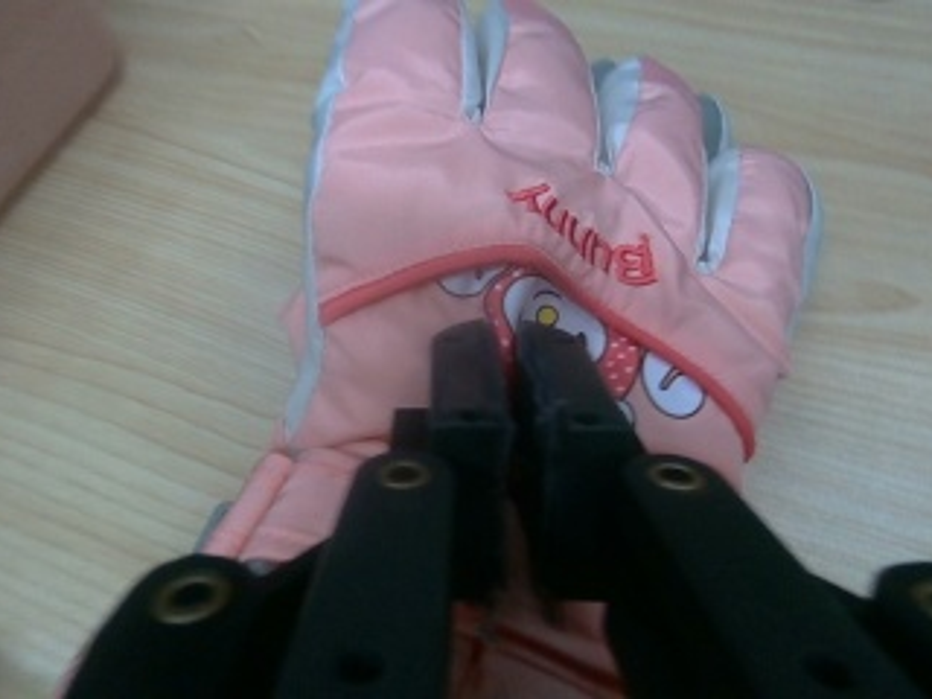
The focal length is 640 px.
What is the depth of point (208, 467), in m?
0.183
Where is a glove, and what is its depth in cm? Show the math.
Position in the image: (537, 190)
Endpoints: (307, 260), (775, 378)
Size in pixels = sqrt((775 - 307)**2 + (378 - 260)**2) = 483 px
True size ~ 10.1 cm
Distance from the camera = focal length * true size / size in pixels = 640 * 10.1 / 483 = 13.4 cm
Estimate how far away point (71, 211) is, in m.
0.237
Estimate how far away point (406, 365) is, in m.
0.122
